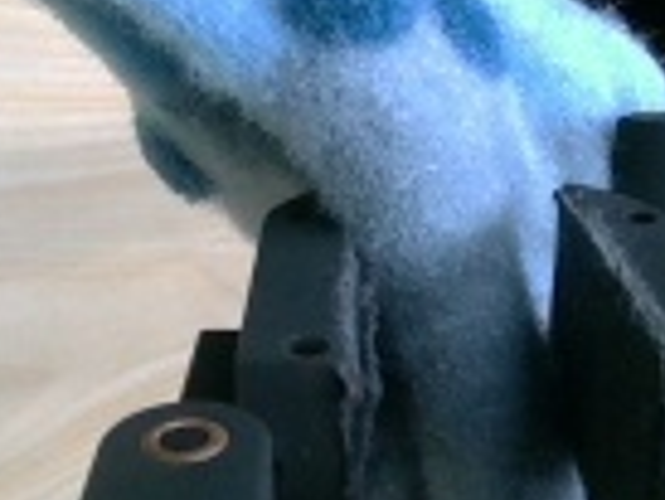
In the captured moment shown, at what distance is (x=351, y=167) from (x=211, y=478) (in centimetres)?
3.5

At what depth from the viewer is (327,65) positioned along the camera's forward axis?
0.09m

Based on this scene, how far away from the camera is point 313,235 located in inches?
3.36

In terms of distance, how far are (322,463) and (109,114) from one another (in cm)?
29.2

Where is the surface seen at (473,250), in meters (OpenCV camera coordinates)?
(0.012, 0.000, 0.087)

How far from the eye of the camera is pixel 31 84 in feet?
1.06

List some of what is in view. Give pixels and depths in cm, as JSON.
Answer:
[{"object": "glove", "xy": [313, 21], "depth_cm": 8.6}]

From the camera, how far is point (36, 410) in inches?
10.75

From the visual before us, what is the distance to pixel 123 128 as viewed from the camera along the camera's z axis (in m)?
0.35

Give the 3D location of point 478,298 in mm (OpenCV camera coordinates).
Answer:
(12, 4, 87)

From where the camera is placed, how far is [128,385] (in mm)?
301

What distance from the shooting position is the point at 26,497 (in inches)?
10.22

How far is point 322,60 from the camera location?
3.37 inches

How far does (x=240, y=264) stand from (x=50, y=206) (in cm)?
7.7
